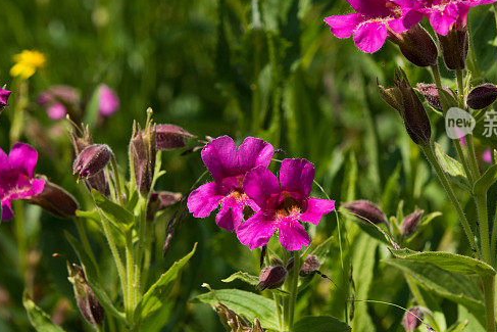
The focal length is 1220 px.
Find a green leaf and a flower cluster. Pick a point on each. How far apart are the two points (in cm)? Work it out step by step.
Green leaf: at (445, 262), depth: about 36.4 cm
Flower cluster: at (257, 194), depth: about 35.6 cm
Offset in the image plane: about 6.0 cm
Depth offset = 36.4 - 35.6 = 0.8 cm
Distance = sqrt(offset in the image plane^2 + depth offset^2) = sqrt(6.0^2 + 0.8^2) = 6.1 cm
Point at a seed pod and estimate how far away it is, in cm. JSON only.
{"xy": [408, 108], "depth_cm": 36.4}
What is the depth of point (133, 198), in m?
0.408
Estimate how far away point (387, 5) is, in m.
0.368
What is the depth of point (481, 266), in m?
0.363
